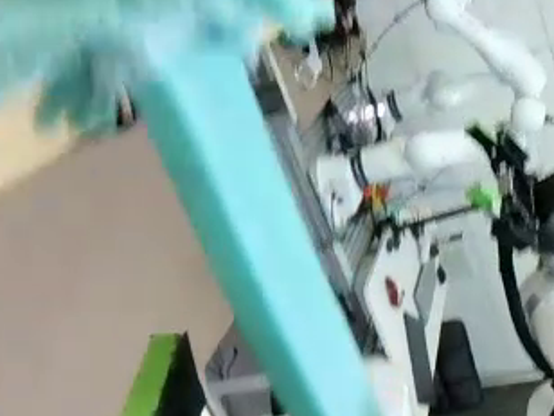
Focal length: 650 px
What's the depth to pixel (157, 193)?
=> Roughly 36.7 in
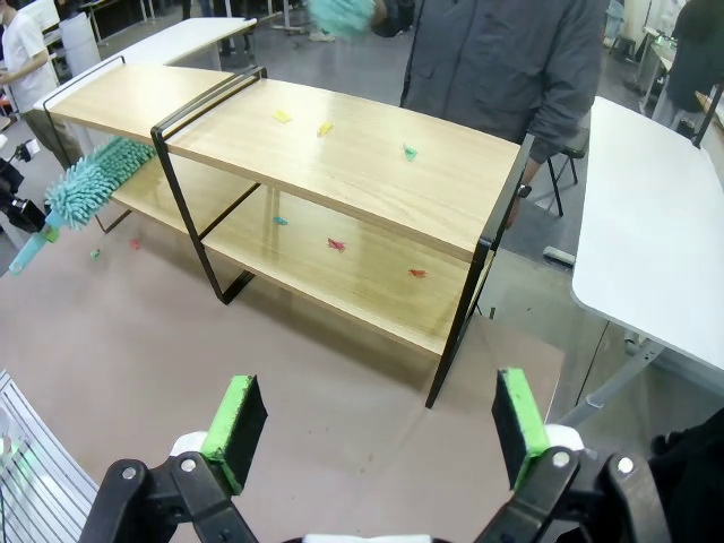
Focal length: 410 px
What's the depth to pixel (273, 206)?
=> Roughly 25.6 in
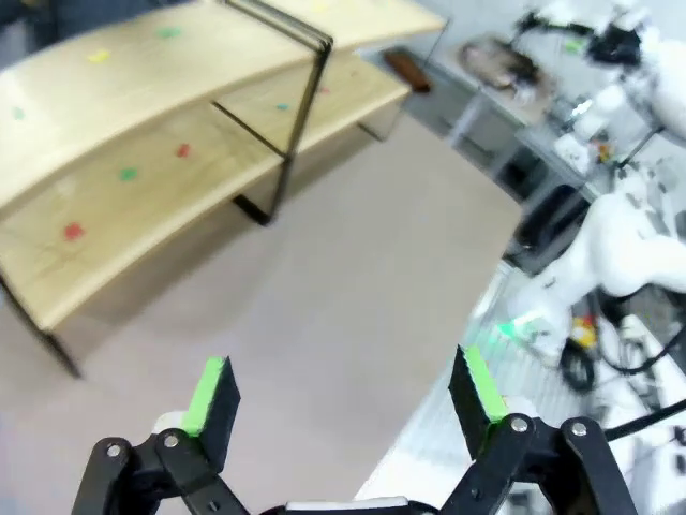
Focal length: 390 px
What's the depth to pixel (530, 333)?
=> Roughly 35.5 in
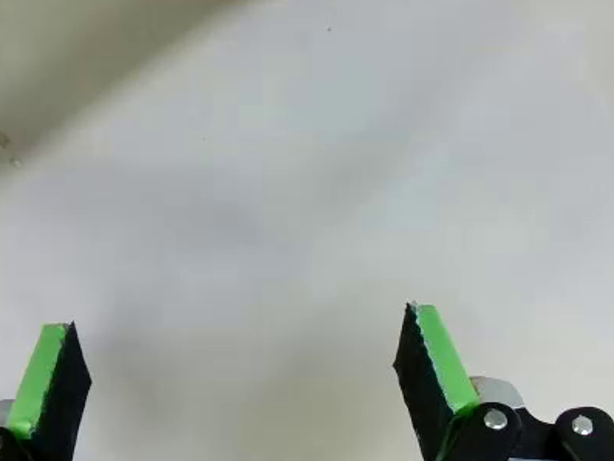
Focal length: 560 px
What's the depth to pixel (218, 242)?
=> Roughly 9.1 in
